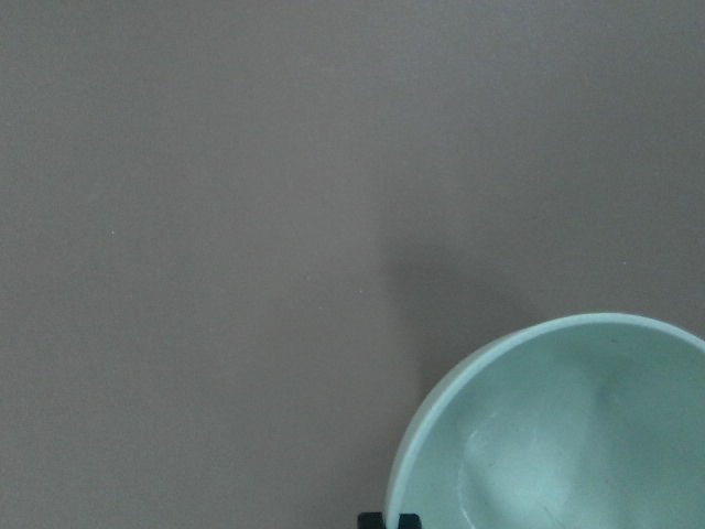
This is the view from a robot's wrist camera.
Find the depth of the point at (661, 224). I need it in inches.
Around 8.7 in
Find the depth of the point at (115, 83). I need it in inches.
Around 7.6 in
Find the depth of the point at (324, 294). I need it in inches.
Around 7.9 in
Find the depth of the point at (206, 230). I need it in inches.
Around 7.7 in
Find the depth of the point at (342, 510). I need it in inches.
Around 7.8 in
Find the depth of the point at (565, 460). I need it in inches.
Around 7.9 in
